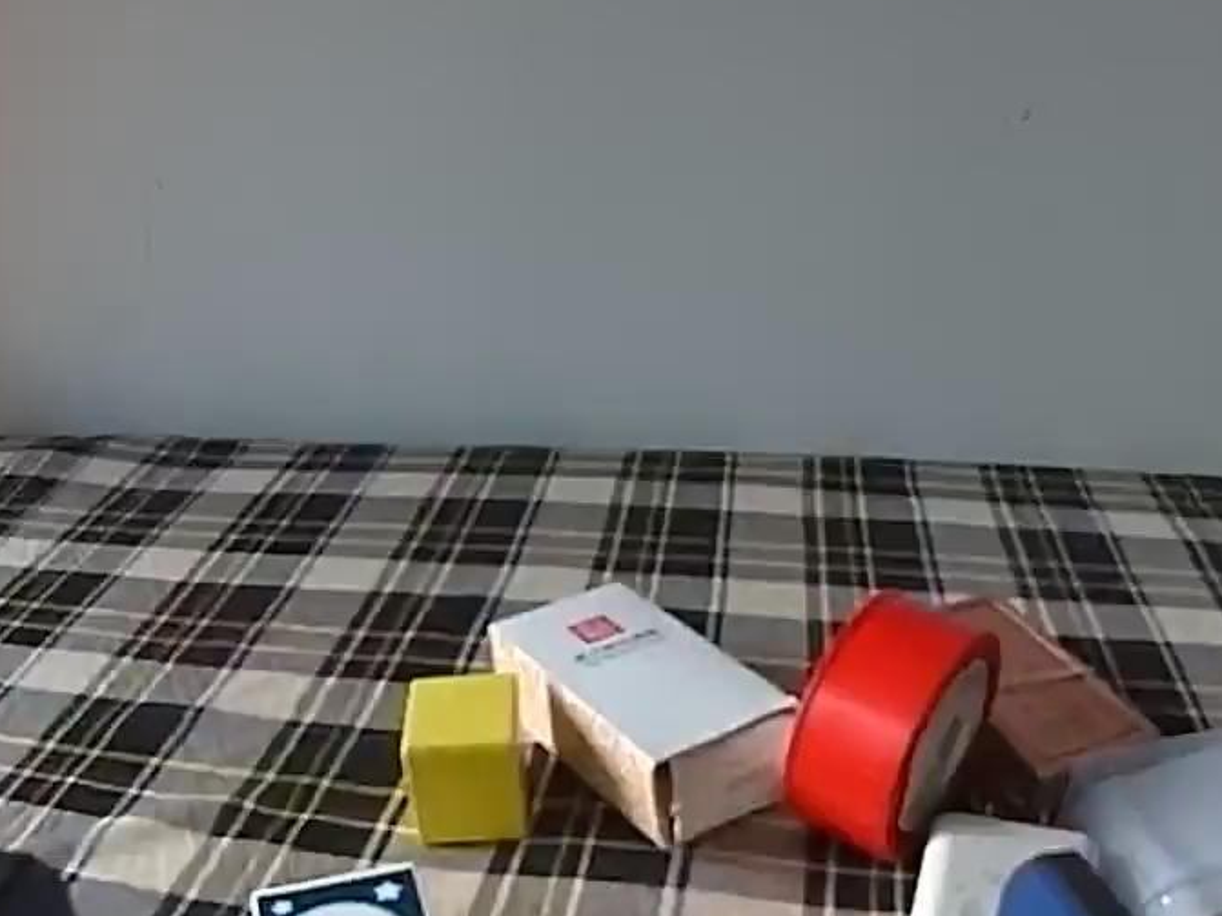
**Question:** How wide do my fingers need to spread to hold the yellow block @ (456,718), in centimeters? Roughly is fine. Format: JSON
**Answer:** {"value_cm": 3}

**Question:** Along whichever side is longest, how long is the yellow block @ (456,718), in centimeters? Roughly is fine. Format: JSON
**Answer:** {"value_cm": 4}

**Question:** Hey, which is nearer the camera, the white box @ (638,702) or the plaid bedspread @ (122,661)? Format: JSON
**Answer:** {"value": "white box"}

